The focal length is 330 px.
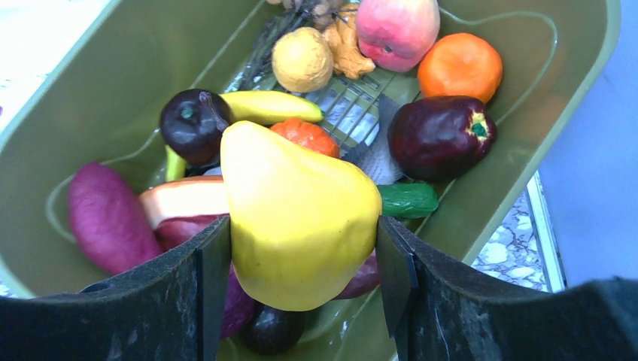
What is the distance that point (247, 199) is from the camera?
12.6 cm

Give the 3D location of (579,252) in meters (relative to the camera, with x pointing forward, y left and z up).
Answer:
(0.323, -0.259, -0.070)

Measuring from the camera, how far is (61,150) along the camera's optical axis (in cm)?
23.4

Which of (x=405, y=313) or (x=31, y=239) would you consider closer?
(x=405, y=313)

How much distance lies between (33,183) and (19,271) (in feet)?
0.196

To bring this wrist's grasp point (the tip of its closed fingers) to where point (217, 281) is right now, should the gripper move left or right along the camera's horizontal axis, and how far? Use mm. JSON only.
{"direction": "left", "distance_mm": 29}

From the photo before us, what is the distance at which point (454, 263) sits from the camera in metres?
0.089

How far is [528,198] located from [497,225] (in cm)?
20.8

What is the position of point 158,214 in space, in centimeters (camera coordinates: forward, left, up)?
(27.0, 13.6, -2.7)

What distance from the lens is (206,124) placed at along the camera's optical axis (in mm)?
257

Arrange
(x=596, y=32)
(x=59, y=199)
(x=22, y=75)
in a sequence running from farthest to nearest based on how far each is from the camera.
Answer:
1. (x=22, y=75)
2. (x=59, y=199)
3. (x=596, y=32)

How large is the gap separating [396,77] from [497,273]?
230 millimetres

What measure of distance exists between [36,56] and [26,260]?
0.322m

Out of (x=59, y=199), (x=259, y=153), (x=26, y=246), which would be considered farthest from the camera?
(x=59, y=199)

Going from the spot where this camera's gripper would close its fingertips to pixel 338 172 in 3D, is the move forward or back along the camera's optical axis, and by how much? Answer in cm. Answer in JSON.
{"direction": "back", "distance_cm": 1.8}

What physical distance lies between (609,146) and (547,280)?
0.144 meters

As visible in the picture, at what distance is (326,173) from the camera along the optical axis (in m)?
0.129

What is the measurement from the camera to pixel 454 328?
6.2 cm

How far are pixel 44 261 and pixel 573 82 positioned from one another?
0.359 m

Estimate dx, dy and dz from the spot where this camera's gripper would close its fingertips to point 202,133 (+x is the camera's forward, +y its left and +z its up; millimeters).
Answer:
(107, 87, 57)

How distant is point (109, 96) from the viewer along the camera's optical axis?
245 mm

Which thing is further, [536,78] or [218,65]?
[218,65]

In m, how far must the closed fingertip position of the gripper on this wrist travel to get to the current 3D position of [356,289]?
0.125

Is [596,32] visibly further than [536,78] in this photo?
No

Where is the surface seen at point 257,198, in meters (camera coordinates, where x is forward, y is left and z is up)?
(0.125, 0.024, -0.006)

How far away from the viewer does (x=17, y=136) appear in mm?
206

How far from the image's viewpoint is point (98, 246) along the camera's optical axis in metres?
0.231
